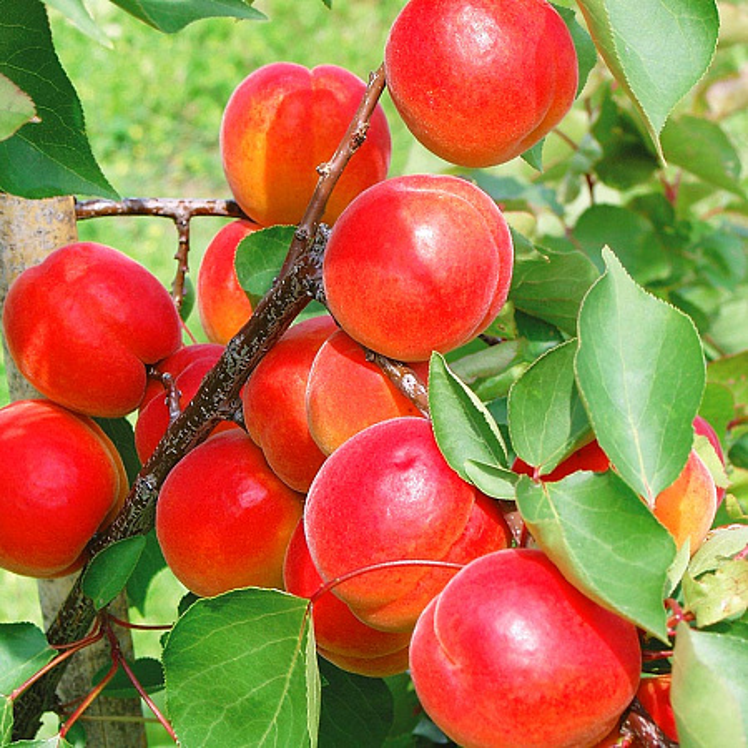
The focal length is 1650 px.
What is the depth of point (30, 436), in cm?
49.6
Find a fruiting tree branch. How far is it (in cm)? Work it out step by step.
Position in the image: (208, 396)
Opposite edges: (14, 735), (383, 67)
Apparent span = √((383 − 14)² + (735 − 67)²) = 763 px
Real span ≈ 20.9 cm
Depth = focal length × real span / apparent span = 1650 × 20.9 / 763 = 45.2 cm
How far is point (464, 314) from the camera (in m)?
0.42
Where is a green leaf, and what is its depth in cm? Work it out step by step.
Position in the image: (639, 379)
Opposite edges: (609, 250), (652, 502)
Apparent span = √((652 − 609)² + (502 − 250)²) = 256 px
Real span ≈ 5.8 cm
Depth = focal length × real span / apparent span = 1650 × 5.8 / 256 = 37.4 cm
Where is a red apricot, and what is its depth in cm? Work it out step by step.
Position in the image: (396, 521)
Opposite edges: (391, 630), (399, 418)
Apparent span = √((399 − 391)² + (630 − 418)²) = 212 px
Real span ≈ 5.0 cm
Depth = focal length × real span / apparent span = 1650 × 5.0 / 212 = 38.9 cm
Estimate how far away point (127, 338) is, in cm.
50.8
